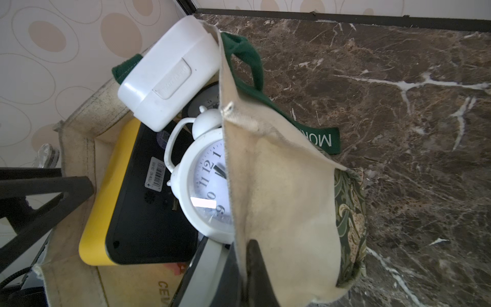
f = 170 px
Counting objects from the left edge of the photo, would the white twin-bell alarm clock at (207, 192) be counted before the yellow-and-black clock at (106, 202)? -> no
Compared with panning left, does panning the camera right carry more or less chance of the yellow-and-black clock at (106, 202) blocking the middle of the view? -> less
